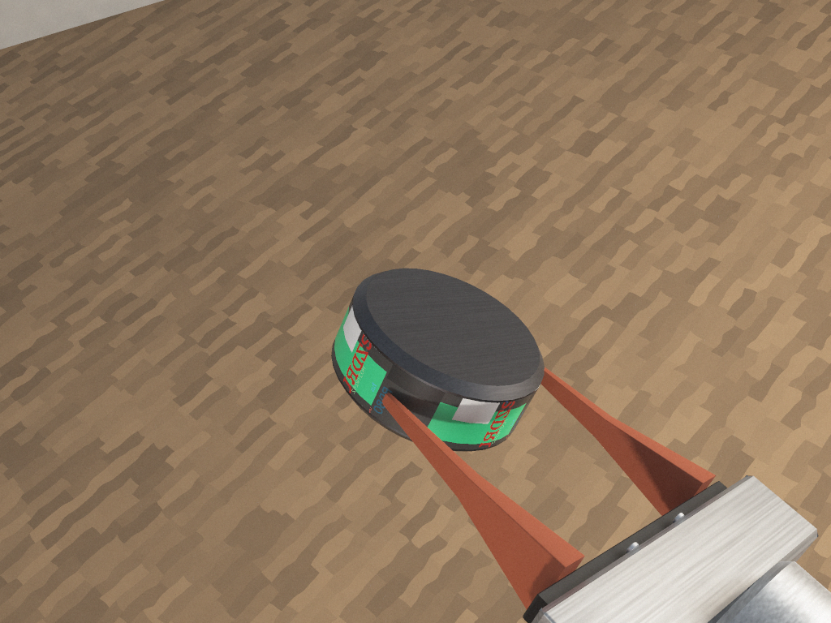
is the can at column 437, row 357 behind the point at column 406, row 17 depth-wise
No
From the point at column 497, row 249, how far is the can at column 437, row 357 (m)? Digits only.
1.794
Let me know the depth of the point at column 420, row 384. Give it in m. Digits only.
0.359
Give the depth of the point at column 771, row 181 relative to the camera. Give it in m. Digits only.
2.190
